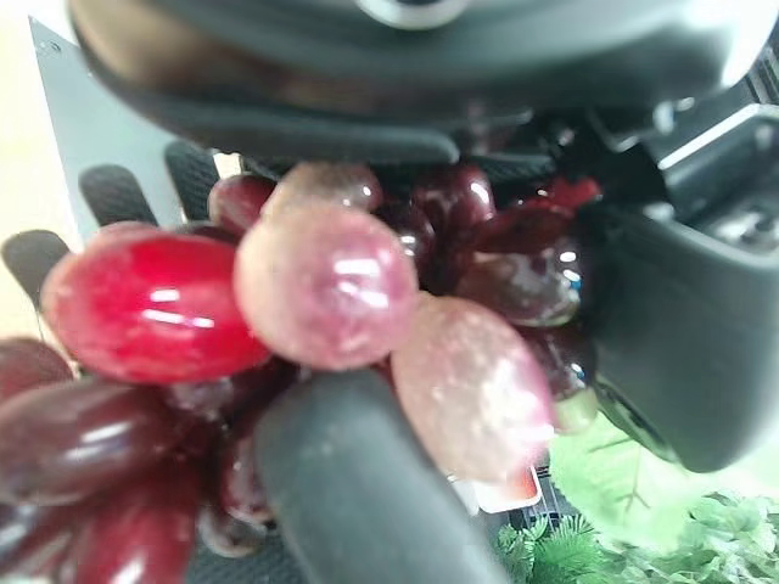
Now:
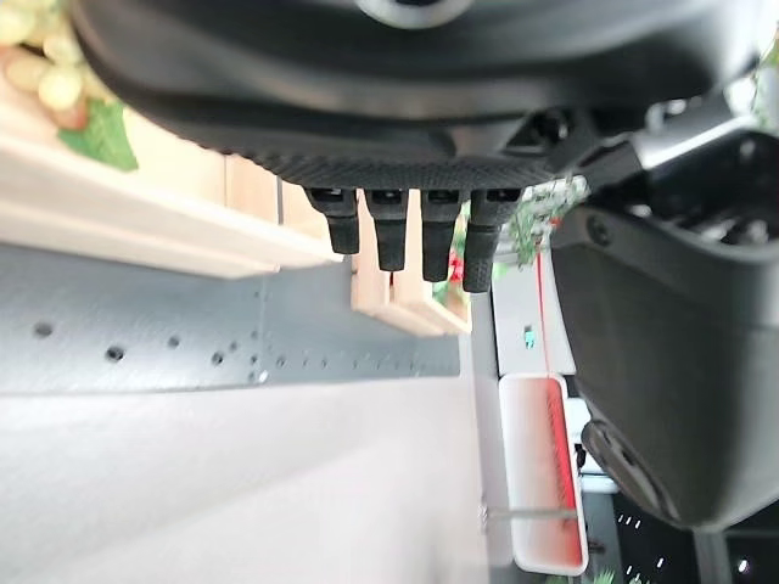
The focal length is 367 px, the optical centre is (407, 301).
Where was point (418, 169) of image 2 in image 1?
on the gripper
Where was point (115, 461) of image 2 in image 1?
out of view
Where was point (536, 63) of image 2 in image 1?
on the gripper
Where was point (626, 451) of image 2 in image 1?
on the gripper
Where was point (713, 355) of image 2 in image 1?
on the gripper
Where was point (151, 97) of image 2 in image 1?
on the gripper
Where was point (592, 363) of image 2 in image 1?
on the gripper
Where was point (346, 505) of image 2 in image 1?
out of view
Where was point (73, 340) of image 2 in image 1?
out of view
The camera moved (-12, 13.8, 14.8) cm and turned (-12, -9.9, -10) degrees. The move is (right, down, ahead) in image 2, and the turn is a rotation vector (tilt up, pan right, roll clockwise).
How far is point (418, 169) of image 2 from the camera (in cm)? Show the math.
Same point in image 1: it moves with the camera, so can't triangulate
Depth by eye ~ 6.9 cm
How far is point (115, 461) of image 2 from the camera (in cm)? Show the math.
Same point in image 1: out of view, so can't triangulate
Depth by eye ~ 25.2 cm
